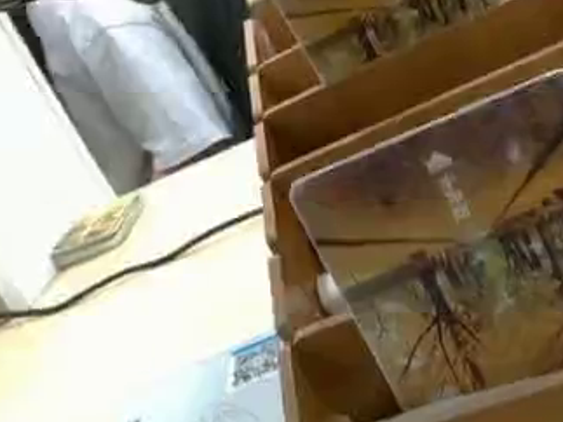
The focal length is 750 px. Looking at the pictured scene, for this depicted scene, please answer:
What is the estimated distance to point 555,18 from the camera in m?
0.183

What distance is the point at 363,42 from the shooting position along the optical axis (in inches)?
7.44

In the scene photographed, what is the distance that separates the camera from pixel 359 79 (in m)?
0.194

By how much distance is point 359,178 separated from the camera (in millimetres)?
129

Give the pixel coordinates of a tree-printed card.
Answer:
(476, 238)

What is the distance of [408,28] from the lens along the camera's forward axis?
0.612ft
